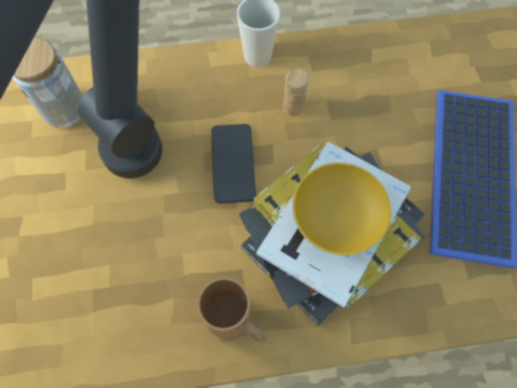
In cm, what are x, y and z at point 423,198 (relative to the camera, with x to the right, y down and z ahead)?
(27.1, 0.7, 83.6)

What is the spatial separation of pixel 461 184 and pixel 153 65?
0.57 m

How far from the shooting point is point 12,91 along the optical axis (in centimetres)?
90.5

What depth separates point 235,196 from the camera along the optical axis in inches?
32.50

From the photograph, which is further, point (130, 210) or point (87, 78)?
point (87, 78)

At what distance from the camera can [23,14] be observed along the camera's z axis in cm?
42.3

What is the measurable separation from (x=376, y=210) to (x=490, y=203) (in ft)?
0.73

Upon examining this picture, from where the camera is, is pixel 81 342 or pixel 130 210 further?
pixel 130 210

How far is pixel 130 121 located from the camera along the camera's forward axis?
2.346 ft

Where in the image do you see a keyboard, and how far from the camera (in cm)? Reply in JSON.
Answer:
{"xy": [473, 180], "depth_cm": 83.0}

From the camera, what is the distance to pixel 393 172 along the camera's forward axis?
33.57 inches

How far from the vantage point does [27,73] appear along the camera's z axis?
2.438 ft

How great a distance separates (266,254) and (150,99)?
14.66 inches

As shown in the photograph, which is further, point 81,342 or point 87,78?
point 87,78

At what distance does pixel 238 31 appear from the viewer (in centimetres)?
201.1

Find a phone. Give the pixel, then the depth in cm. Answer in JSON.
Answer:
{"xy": [233, 163], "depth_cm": 84.7}

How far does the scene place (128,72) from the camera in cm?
65.3

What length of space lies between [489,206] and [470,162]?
3.12 inches

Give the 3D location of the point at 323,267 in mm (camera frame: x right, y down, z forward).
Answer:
(91, 103, 712)
